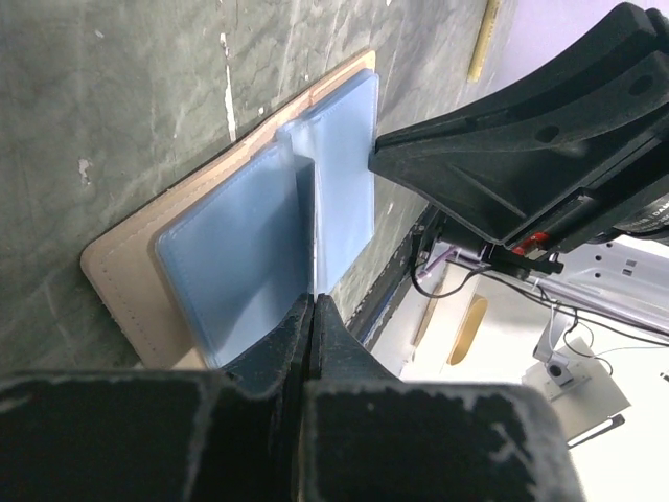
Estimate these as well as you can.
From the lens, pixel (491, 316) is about 41.4 in away.
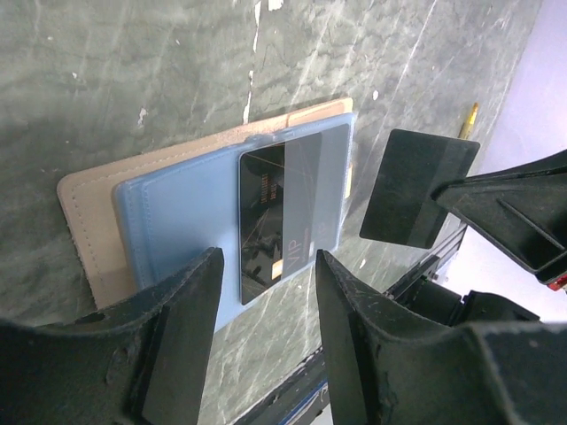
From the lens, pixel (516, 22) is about 17.7 in away.
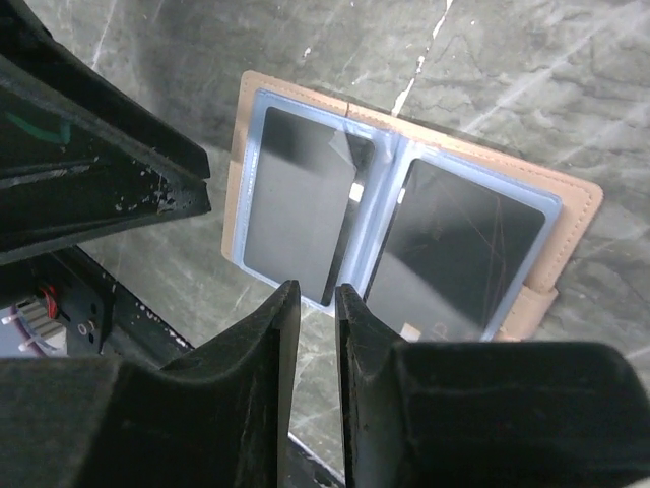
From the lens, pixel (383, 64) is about 6.3 in away.
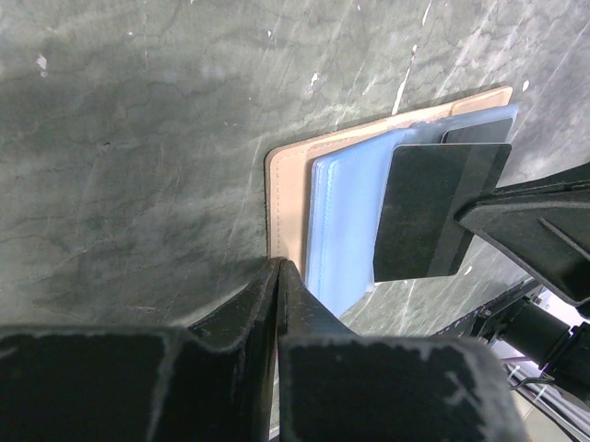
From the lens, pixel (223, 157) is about 4.5 in away.
